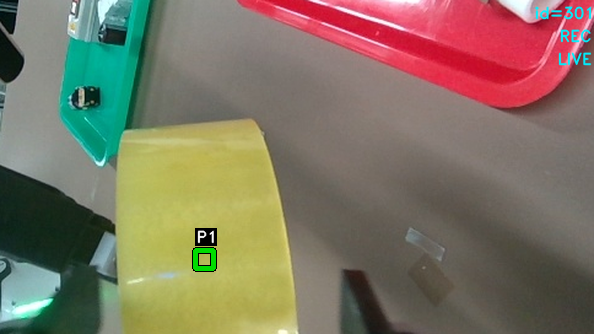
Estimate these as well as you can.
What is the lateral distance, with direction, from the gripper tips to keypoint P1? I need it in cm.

Left by 0.4cm.

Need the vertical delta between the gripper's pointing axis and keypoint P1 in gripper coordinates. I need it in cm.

Up by 2.0cm.

